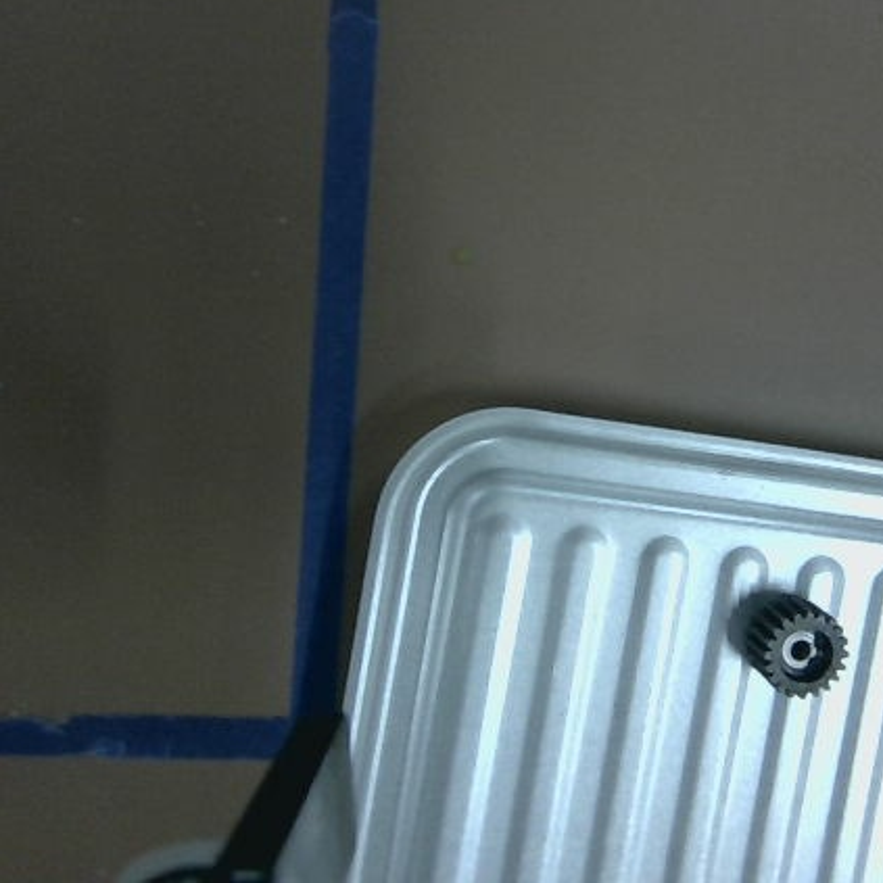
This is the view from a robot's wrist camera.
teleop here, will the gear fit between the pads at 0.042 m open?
yes

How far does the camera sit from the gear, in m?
0.228 m

